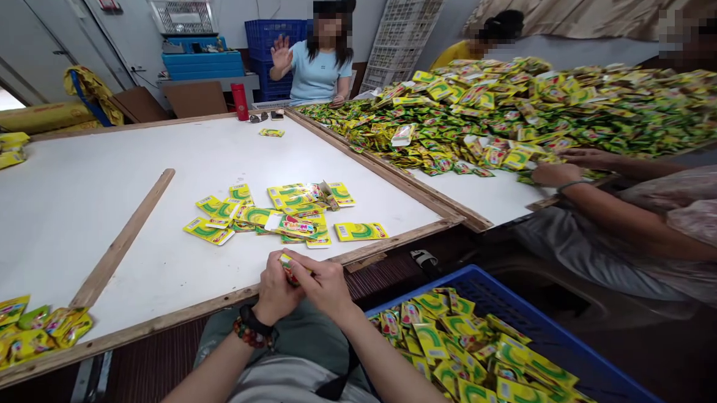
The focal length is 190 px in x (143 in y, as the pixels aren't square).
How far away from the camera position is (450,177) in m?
0.806

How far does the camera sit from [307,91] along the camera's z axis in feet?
3.819

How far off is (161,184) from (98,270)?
0.333 metres

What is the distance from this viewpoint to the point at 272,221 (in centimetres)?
40.3

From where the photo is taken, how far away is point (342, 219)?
0.522m

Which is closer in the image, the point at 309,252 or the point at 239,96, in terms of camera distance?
the point at 309,252

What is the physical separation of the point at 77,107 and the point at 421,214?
2.451 metres

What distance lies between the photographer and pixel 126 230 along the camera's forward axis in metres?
0.289

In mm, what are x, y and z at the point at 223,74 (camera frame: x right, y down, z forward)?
(-1292, -1717, 1537)

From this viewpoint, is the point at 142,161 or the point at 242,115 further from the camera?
the point at 242,115

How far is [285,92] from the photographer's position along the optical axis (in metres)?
1.965

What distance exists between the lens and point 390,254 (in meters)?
1.280

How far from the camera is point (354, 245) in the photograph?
0.463 m

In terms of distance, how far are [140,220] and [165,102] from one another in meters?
2.525

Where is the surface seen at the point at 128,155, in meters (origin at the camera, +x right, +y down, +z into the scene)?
(-1.026, -0.285, 0.559)

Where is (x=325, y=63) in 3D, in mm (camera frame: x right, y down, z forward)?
(-178, -1048, 1079)

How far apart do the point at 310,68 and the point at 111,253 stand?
144.5cm

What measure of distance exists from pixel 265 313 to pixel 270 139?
33.21 inches

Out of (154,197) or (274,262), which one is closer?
(274,262)

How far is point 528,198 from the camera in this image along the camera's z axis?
0.814 metres

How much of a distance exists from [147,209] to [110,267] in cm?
20.5

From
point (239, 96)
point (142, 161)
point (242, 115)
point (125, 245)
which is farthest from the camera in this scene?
point (242, 115)

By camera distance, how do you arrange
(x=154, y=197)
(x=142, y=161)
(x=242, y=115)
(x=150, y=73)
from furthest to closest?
(x=150, y=73) > (x=242, y=115) > (x=142, y=161) > (x=154, y=197)
